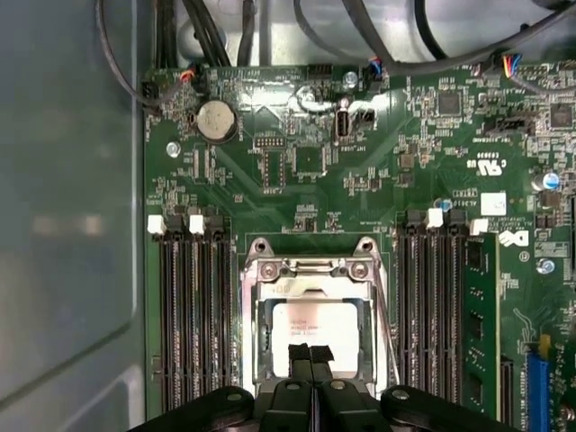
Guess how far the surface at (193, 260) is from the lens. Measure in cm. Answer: Somewhere near 18.6 cm.
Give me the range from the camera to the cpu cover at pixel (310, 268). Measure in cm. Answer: The depth is 18.2 cm.
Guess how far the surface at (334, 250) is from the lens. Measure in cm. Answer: It's about 18.7 cm away.
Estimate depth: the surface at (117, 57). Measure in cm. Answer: Maybe 16.9 cm.
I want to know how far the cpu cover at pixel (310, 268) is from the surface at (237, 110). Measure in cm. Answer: roughly 9.2 cm
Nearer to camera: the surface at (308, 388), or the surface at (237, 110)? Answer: The surface at (308, 388) is nearer.
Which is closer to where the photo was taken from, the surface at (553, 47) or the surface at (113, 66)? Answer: The nearer one is the surface at (113, 66).
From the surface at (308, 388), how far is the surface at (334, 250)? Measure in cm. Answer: roughly 8.7 cm
